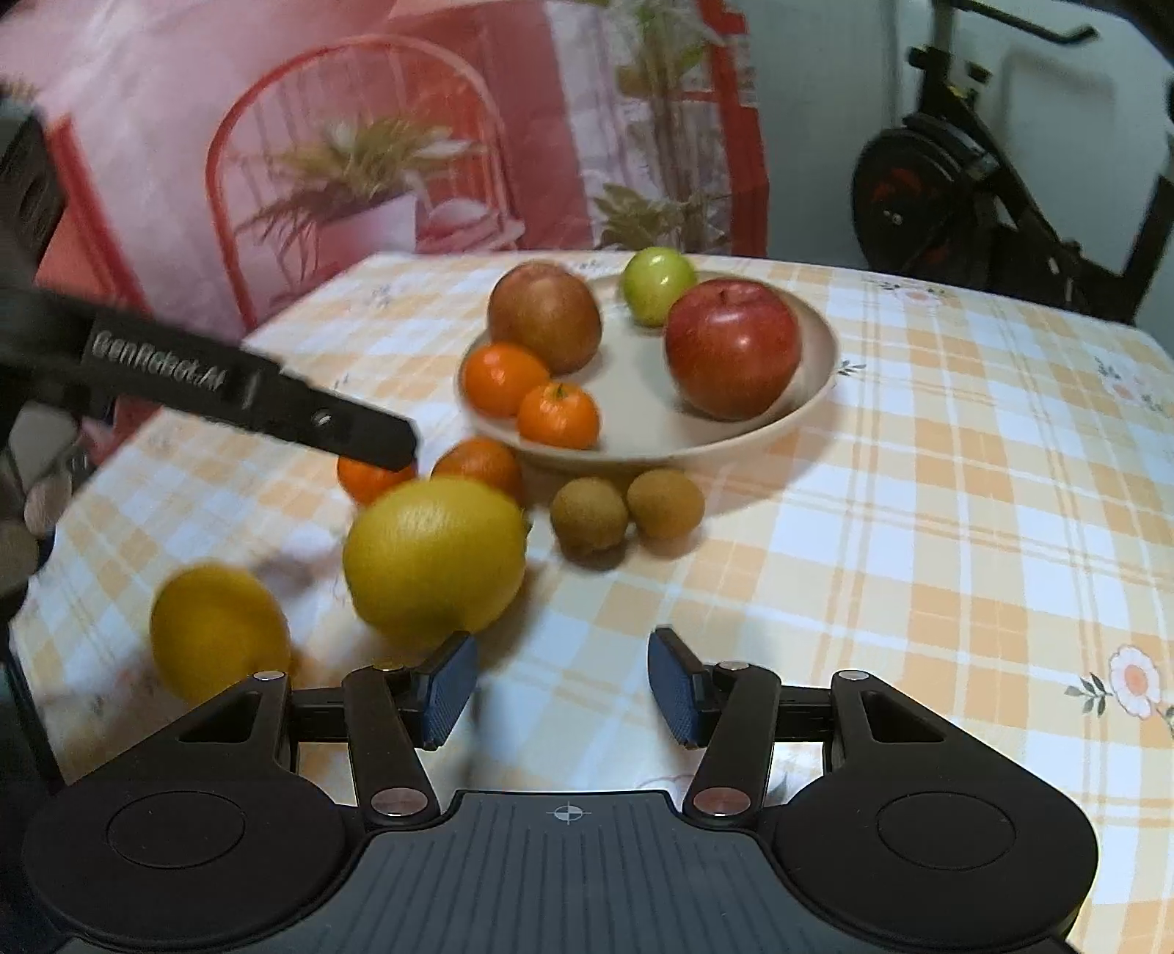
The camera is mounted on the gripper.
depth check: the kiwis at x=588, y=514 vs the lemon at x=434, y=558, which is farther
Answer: kiwis
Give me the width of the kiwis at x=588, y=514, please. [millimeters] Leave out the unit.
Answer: 28
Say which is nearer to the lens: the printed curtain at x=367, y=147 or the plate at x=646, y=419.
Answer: plate
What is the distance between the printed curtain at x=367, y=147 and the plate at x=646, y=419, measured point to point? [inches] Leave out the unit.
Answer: 23.9
